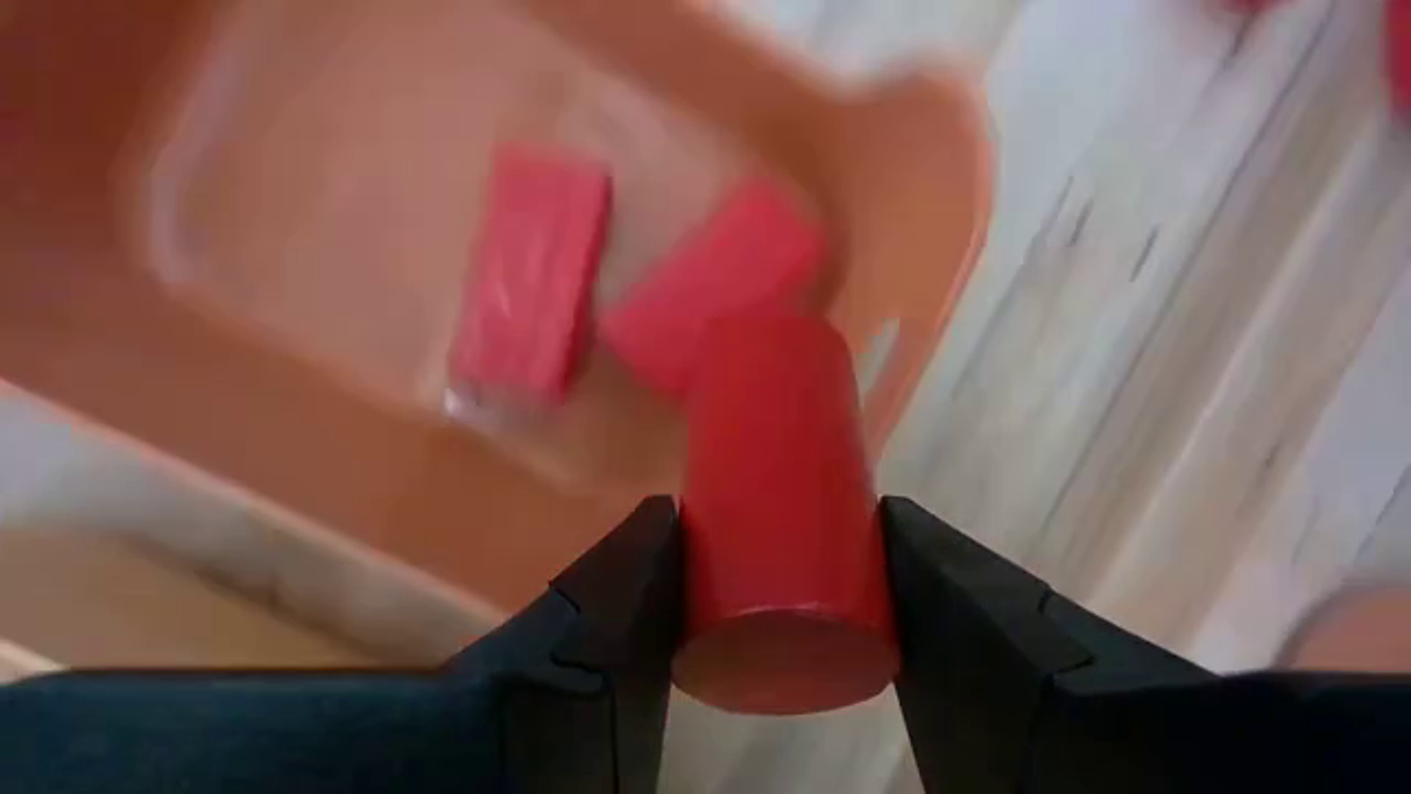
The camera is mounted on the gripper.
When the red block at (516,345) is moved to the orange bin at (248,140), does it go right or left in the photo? Left
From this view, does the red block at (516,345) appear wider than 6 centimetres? No
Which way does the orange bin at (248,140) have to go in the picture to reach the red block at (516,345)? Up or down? Down
